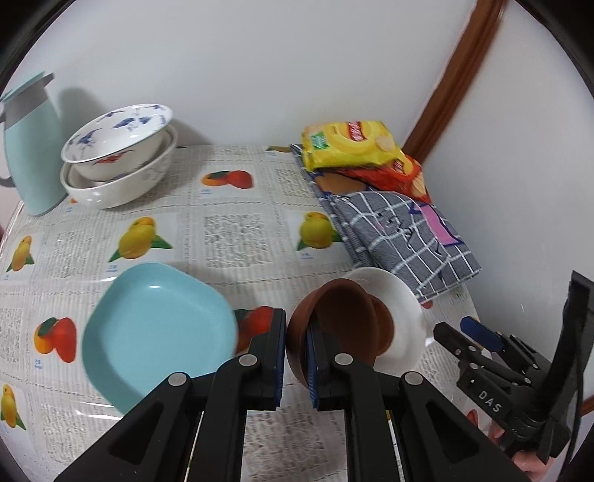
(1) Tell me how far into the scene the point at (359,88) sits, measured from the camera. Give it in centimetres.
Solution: Depth: 37.7 cm.
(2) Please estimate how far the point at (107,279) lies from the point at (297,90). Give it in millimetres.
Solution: Looks like 443 mm.
